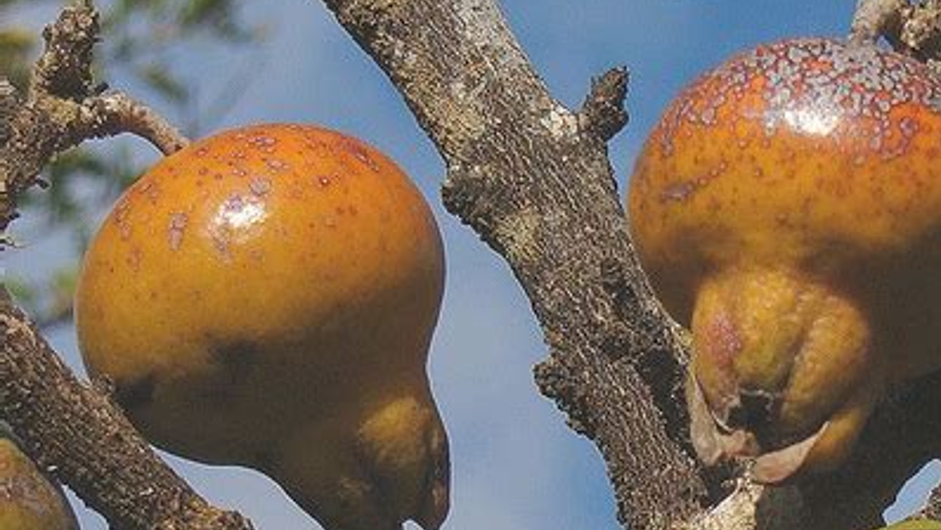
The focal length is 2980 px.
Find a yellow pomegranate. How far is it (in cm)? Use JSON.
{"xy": [823, 242], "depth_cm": 29.1}
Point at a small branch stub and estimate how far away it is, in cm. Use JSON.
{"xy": [606, 105], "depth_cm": 39.0}
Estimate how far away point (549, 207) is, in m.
0.38
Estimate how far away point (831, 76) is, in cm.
29.9
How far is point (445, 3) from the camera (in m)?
0.40
